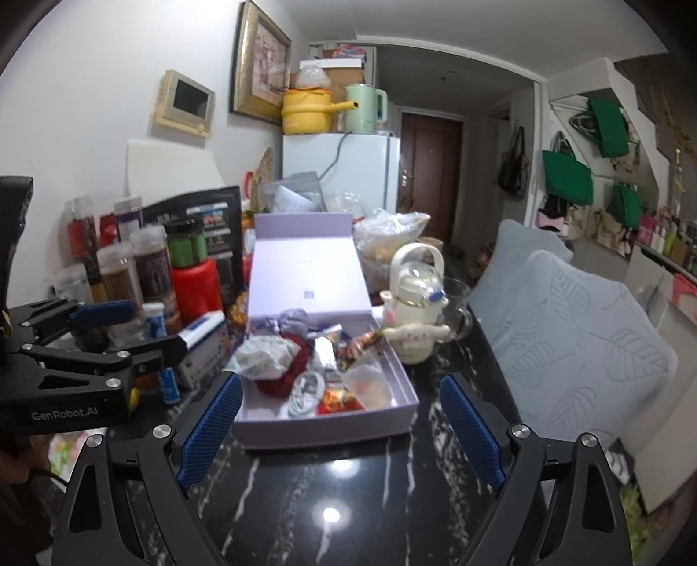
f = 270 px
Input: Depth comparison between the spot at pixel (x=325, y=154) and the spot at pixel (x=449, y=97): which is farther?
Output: the spot at pixel (x=449, y=97)
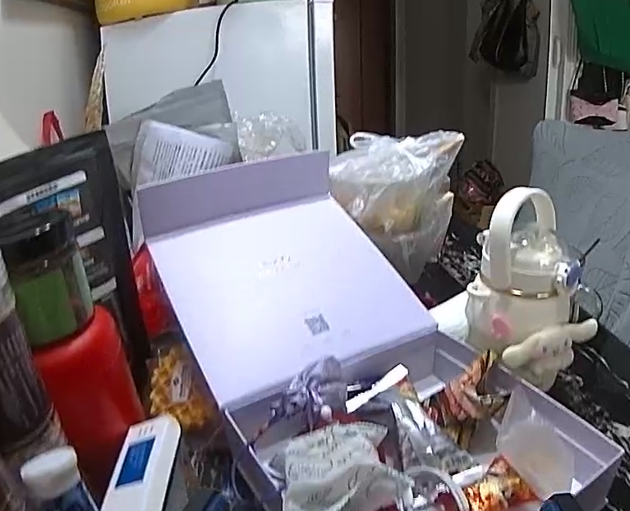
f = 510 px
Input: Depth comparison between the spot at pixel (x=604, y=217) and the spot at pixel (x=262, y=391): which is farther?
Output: the spot at pixel (x=604, y=217)
